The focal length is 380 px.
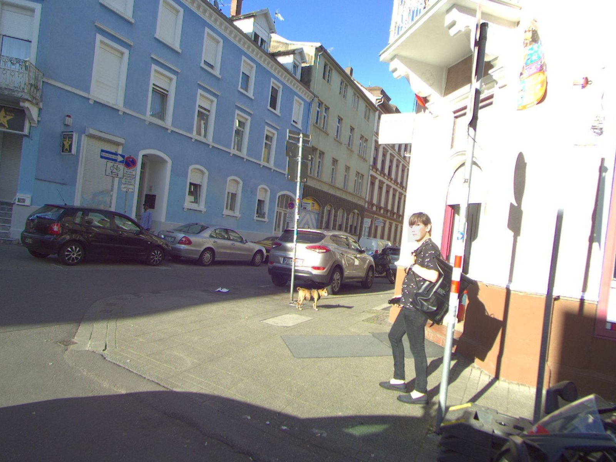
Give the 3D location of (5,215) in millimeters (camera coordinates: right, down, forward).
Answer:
(-9932, -473, 12558)

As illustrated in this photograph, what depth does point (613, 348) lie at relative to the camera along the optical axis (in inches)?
157

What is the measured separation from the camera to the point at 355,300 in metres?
9.34

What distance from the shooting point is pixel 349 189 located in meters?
34.3

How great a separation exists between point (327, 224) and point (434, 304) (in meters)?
28.5

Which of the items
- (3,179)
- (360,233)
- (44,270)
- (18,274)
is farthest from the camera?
(360,233)

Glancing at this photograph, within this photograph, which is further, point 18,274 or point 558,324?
point 18,274

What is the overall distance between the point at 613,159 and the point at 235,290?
7381mm

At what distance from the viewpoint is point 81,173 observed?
44.3 feet

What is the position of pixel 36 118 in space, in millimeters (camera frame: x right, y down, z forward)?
(-8570, -3422, 12114)

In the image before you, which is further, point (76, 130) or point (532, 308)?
point (76, 130)

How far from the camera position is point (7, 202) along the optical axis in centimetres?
1308

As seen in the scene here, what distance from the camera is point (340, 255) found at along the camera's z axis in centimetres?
990

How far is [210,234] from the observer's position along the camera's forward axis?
13.5 metres

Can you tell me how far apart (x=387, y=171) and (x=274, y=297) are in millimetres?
37188

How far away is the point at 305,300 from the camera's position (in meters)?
7.36

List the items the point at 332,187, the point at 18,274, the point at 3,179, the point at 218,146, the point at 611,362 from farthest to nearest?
the point at 332,187
the point at 218,146
the point at 3,179
the point at 18,274
the point at 611,362

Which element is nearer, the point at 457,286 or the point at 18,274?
the point at 457,286

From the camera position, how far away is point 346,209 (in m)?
34.2

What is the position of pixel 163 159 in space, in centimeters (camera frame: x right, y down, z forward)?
(-625, -298, 1652)

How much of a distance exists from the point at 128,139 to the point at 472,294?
15.1 meters

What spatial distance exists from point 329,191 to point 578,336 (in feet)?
89.0

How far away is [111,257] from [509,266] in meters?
9.58
